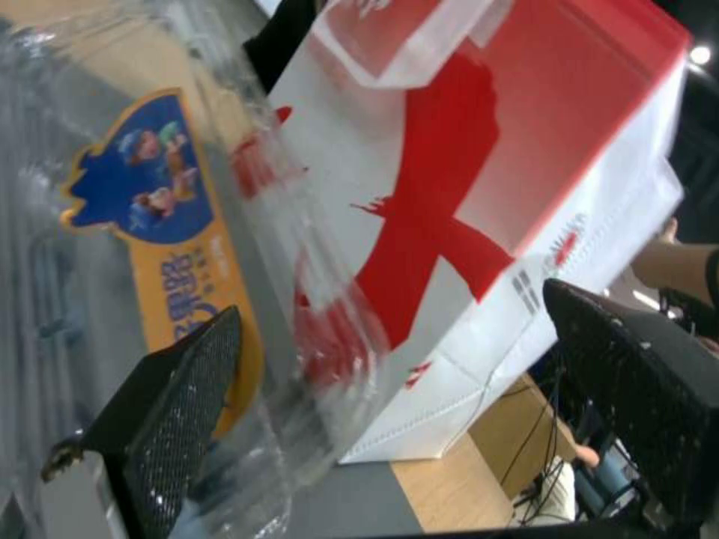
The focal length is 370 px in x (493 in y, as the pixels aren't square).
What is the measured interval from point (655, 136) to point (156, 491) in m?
0.272

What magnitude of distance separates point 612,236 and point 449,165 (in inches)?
4.82

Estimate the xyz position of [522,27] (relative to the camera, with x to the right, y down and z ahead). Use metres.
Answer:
(0.102, -0.116, 0.226)

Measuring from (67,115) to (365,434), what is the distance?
9.89 inches

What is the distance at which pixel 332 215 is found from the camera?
296 millimetres

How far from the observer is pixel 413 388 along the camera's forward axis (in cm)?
23.9

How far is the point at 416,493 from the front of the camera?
28.9 centimetres

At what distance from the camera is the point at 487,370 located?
0.907ft

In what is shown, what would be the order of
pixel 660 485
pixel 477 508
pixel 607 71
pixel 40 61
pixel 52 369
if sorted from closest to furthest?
pixel 660 485 → pixel 52 369 → pixel 607 71 → pixel 40 61 → pixel 477 508

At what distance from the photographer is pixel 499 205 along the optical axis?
22.5 centimetres

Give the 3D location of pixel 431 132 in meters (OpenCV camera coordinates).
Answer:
(0.050, -0.074, 0.253)

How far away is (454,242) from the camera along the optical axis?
0.775 feet

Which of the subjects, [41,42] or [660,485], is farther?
[41,42]

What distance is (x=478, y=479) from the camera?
0.401m

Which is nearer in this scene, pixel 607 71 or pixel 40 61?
pixel 607 71

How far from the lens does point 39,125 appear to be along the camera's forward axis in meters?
0.210

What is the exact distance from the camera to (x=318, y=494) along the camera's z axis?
21.2 centimetres

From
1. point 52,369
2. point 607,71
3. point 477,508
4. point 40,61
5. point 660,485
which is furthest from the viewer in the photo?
point 477,508

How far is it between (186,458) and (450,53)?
0.784 feet

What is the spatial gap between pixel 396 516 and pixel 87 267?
0.717 ft

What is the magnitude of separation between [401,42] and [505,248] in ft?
0.469

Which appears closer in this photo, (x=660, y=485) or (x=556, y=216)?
(x=660, y=485)

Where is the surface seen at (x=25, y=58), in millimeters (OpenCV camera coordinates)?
(-217, -105, 235)
